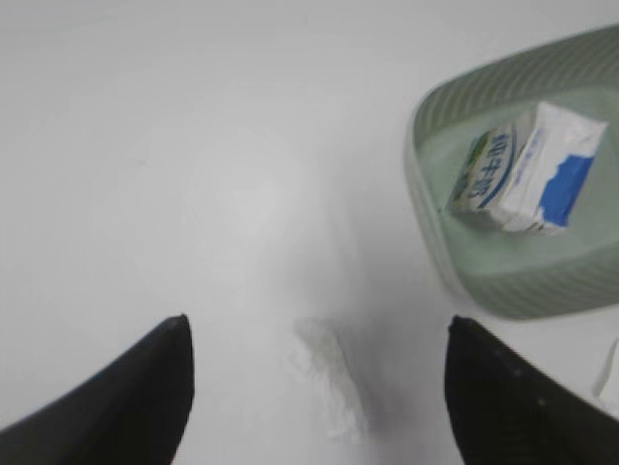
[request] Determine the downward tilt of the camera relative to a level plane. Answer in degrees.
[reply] About 88 degrees
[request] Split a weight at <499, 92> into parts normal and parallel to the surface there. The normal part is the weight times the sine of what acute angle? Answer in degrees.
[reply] About 11 degrees
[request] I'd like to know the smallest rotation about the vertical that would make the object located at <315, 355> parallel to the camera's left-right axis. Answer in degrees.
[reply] About 68 degrees
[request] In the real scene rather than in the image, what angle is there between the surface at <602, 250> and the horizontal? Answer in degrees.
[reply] About 4 degrees
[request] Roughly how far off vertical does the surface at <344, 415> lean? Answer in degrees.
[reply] About 66 degrees
